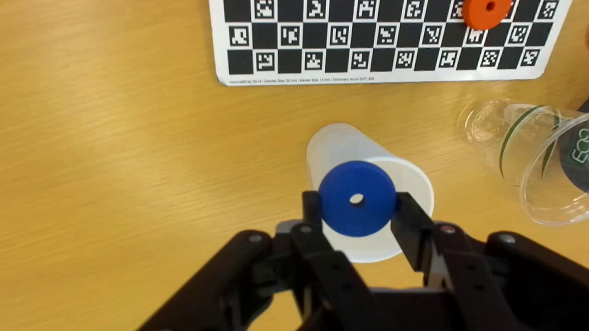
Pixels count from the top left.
> In the actual world, the surface at (417, 111) is how far from the surface at (446, 231)? [millimeters] Number only.
221
> In the actual world, the surface at (325, 124) is how far from the surface at (193, 68)? [millimeters] Number only.
125
> In the actual world, the surface at (460, 306) is how far from the surface at (147, 176)? [millimeters] Number only.
294
